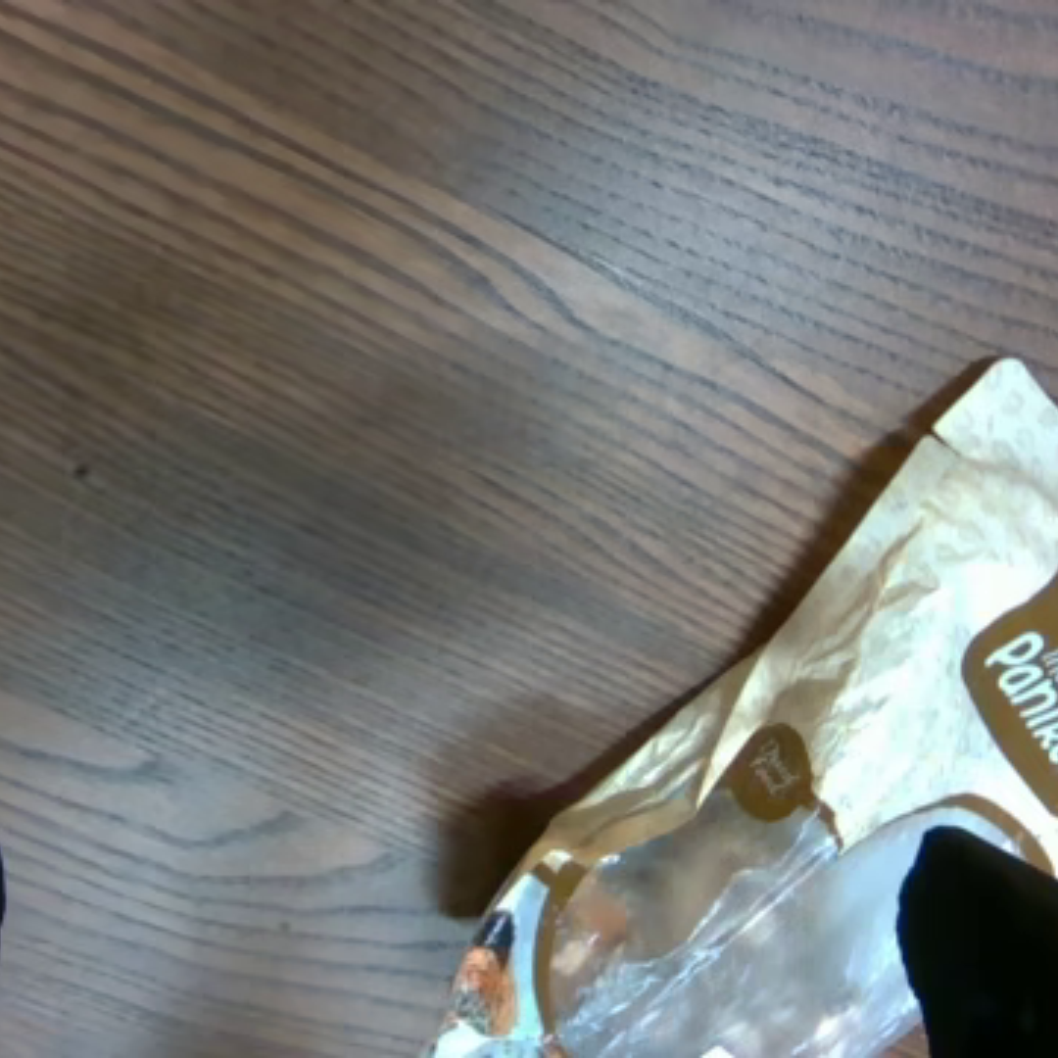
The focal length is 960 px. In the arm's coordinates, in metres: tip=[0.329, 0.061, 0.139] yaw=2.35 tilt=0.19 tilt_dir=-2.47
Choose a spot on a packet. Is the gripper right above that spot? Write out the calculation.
Packet: at (1003, 686)
Spot straight below the gripper: (424, 512)
Error right in the picture ≈ 0.139 m
Error up in the picture ≈ -0.037 m
Picture right, in the arm's axes = (cos(yaw), sin(yaw)) = (cos(2.35), sin(2.35)) = (-0.703, 0.711)
Picture up, in the arm's axes = (-sin(yaw), cos(yaw)) = (-0.711, -0.703)
Move = error right × picture right + error up × picture up = 0.139 × (-0.703, 0.711) + (-0.037) × (-0.711, -0.703) = (-0.071, 0.125) m
Target = tip + move = (0.329, 0.061) + (-0.071, 0.125) = (0.258, 0.186) m
Length of the move = √((-0.071)² + 0.125²) = 0.144 m
Lined up (within 0.02 m)? 0.144 ≥ 0.02, so no
